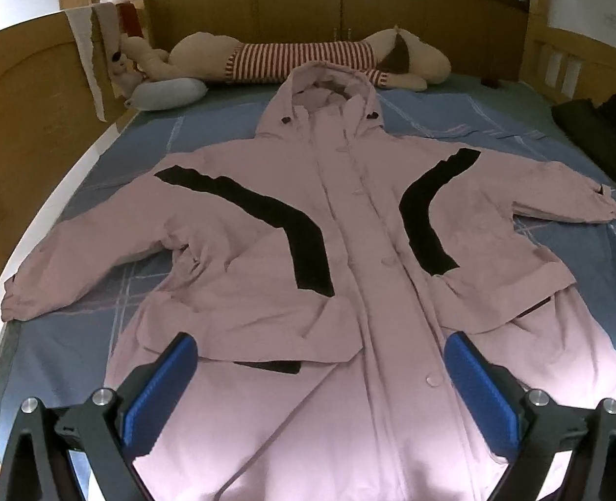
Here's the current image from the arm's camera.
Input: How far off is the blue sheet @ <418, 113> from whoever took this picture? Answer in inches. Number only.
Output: 29.3
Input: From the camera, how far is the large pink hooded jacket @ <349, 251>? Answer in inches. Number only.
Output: 14.6
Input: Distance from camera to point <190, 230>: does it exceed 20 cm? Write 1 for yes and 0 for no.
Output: 1
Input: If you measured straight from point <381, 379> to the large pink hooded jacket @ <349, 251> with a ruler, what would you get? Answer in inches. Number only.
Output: 6.6
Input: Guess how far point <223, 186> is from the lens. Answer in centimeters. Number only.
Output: 46.1
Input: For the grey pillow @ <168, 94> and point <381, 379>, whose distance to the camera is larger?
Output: grey pillow @ <168, 94>
